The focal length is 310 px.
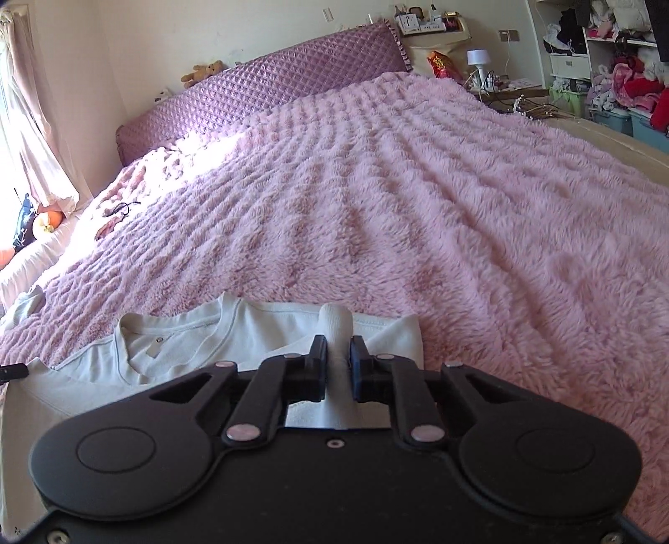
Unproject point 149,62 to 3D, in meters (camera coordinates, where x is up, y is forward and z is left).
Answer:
(1.515, 1.595, 1.363)

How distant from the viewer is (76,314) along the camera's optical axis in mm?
430

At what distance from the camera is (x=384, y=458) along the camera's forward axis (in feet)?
0.162

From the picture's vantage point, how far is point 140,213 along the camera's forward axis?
95.7cm

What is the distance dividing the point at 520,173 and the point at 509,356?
289mm

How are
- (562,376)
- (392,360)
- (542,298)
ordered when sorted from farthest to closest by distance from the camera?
1. (542,298)
2. (562,376)
3. (392,360)

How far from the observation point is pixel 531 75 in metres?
1.643

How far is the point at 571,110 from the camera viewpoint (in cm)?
150.2

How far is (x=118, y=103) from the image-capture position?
1675 millimetres

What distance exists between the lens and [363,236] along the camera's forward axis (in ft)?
1.145

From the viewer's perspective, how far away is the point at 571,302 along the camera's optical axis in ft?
0.552

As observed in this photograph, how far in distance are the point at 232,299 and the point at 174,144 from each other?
1.799m

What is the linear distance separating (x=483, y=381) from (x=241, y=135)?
1522mm

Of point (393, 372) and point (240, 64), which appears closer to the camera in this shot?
point (393, 372)

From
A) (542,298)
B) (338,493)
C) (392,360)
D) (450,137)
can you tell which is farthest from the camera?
(450,137)

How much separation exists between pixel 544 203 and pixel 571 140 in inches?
14.36

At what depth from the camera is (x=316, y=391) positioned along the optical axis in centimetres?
9.2

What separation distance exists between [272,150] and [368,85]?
0.607m

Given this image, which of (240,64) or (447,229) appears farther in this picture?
(240,64)

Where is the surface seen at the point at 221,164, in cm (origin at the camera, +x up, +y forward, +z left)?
(44.0, 119.7, 48.0)

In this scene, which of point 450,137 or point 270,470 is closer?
point 270,470

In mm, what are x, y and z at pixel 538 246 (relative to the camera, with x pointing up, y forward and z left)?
(20, 227, -176)

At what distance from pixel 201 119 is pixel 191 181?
0.806m
